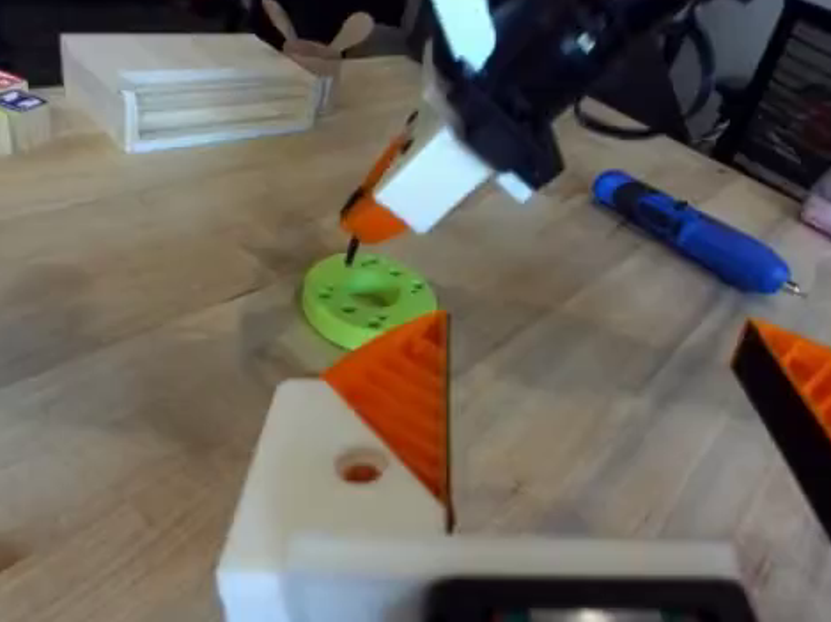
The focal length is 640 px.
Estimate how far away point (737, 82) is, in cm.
181.0
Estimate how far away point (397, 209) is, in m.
0.33
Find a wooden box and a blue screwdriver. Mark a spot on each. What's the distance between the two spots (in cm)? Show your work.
Wooden box: pixel (192, 82), depth ≈ 55.9 cm
Blue screwdriver: pixel (695, 236), depth ≈ 62.5 cm
Gap across the image ≈ 47.9 cm
Depth gap = 62.5 − 55.9 = 6.6 cm
Distance = √(gap across the image² + depth gap²) = √(47.9² + 6.6²) = 48.4 cm
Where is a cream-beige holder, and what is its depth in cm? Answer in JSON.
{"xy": [305, 68], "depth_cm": 64.6}
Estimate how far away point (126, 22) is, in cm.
274.5
